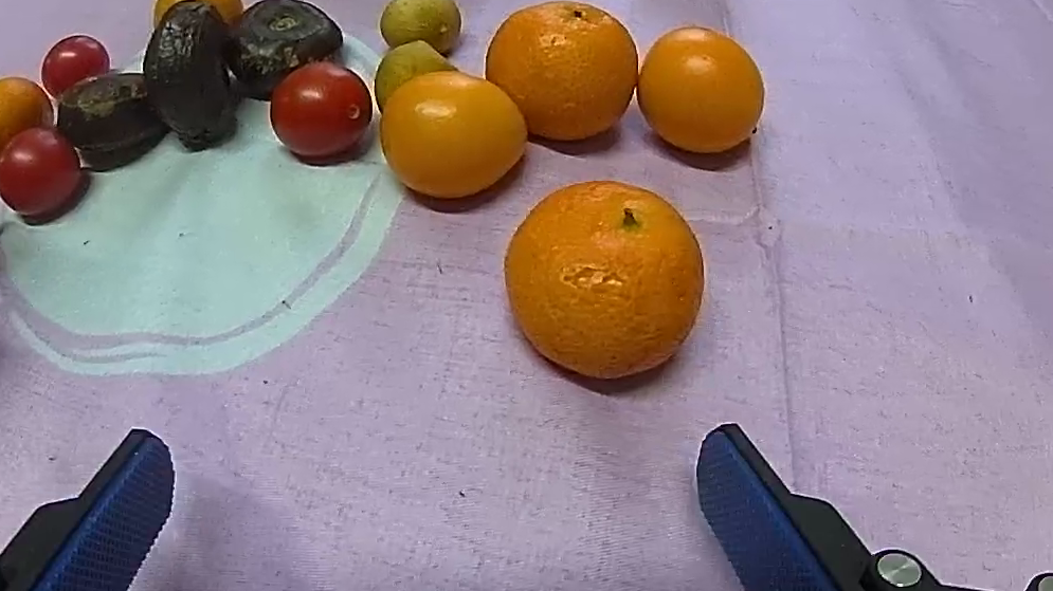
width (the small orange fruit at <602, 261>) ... 4.2 centimeters.
